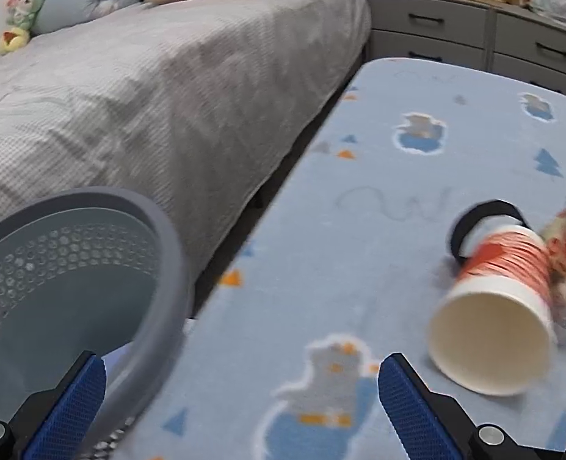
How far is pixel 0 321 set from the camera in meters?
0.305

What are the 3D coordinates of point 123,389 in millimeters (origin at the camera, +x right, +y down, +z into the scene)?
(-83, 84, 173)

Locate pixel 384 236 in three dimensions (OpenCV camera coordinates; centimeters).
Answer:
(7.5, 0.4, 27.0)

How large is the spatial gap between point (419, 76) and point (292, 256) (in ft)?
1.253

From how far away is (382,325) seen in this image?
8.54 inches

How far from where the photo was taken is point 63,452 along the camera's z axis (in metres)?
0.070

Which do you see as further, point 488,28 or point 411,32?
point 411,32

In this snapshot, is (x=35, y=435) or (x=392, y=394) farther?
(x=392, y=394)

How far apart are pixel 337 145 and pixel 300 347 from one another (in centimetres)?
21.6

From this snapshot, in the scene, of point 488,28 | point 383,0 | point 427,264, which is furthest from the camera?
point 383,0

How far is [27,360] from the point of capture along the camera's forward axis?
0.333 metres

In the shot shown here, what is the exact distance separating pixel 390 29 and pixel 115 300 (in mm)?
1295

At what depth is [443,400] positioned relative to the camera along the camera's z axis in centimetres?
8.6

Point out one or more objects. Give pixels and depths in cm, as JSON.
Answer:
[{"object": "paper cup", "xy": [496, 319], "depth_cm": 15.0}]

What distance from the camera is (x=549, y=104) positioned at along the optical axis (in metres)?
0.425

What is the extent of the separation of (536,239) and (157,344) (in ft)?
0.753

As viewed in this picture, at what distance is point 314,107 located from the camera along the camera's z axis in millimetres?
991

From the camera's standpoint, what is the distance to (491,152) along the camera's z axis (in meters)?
0.340
